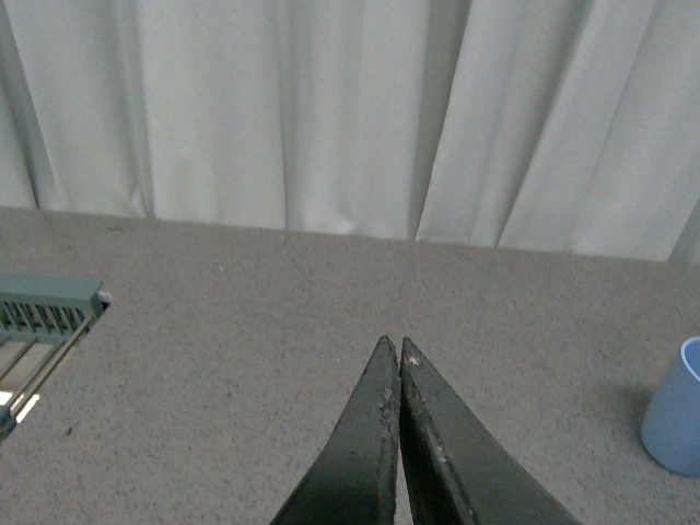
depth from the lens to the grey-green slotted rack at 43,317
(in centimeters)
49.7 centimeters
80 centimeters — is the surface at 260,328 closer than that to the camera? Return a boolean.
true
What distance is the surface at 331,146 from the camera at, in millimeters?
610 millimeters
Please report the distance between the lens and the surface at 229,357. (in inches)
17.9 inches
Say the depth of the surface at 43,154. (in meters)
0.652 meters
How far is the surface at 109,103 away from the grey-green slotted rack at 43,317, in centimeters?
30.1 centimeters
